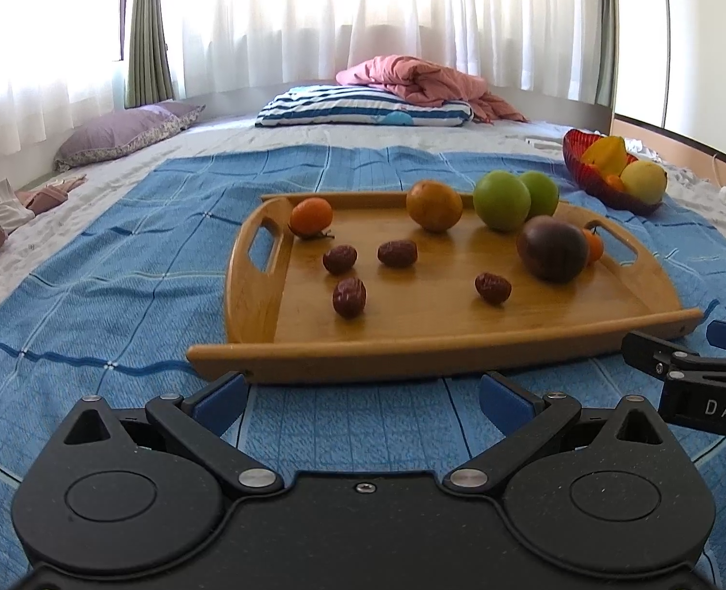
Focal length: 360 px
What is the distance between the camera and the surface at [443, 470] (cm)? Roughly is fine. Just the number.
15
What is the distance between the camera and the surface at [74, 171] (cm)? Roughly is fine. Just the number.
87
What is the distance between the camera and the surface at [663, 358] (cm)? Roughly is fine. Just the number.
13
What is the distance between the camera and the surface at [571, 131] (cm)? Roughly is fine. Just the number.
55
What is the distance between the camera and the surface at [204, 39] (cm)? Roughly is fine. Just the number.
126
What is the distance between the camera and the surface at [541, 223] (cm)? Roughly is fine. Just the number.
26
